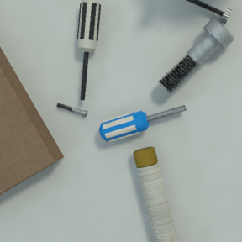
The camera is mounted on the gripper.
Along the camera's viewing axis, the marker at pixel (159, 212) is 0.370 metres out.
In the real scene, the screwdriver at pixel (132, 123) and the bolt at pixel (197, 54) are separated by 0.078 metres, point to point.
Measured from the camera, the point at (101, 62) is 0.386 metres away.
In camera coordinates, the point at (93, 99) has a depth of 0.391 metres.
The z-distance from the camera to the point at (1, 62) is 0.385 metres.
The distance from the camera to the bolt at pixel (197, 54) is 0.350 metres.
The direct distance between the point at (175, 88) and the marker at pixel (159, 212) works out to 0.104 metres.
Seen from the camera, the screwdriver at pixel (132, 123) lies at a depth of 0.368 metres.
